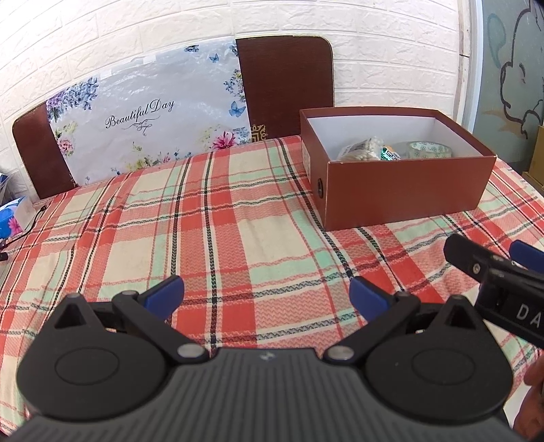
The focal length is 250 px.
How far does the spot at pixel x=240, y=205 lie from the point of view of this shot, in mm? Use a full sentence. The spot at pixel x=240, y=205 is at a depth of 374 mm.
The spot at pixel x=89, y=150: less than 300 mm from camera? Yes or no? no
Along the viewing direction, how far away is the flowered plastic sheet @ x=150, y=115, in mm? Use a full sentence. In this image, the depth of the flowered plastic sheet @ x=150, y=115 is roughly 471 mm.
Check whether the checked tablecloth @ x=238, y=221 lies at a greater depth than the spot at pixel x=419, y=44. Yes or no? no
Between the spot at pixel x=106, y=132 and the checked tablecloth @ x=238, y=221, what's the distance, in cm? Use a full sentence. Measured point to point, the spot at pixel x=106, y=132 and the checked tablecloth @ x=238, y=221 are 39.4 cm apart.
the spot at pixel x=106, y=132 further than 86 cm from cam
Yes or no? no
